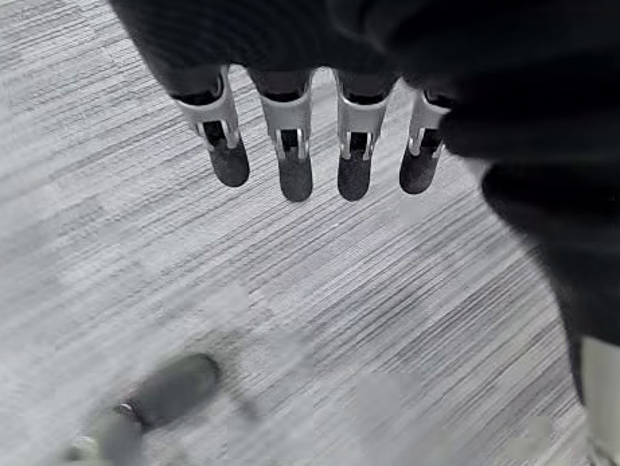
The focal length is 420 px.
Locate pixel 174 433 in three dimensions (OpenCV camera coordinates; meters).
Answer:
(-0.169, 0.250, 0.526)

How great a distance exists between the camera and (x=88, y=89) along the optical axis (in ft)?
1.845

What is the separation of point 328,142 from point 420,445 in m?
0.448

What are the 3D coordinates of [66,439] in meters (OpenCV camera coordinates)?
(-0.287, 0.244, 0.500)

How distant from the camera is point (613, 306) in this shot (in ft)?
0.208

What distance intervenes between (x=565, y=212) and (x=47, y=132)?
617mm

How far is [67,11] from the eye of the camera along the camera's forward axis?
22.52 inches

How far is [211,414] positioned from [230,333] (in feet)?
0.338

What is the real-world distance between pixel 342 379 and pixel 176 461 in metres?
0.230

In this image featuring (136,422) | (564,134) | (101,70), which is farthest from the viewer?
(101,70)

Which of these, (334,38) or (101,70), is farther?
(101,70)

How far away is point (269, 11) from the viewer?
0.074 meters

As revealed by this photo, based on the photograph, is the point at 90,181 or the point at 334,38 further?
the point at 90,181

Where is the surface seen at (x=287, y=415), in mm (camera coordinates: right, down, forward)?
(-30, 242, 551)

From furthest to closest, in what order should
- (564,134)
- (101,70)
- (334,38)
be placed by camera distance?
(101,70) > (334,38) > (564,134)

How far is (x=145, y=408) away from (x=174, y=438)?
55 millimetres

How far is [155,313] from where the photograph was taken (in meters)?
0.539

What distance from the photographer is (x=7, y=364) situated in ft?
1.641

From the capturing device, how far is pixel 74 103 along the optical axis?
556mm

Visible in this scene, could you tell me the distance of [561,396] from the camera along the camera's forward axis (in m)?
0.620

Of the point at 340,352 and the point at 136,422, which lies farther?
the point at 340,352

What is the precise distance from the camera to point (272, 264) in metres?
0.577

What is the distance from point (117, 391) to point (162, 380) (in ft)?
0.175
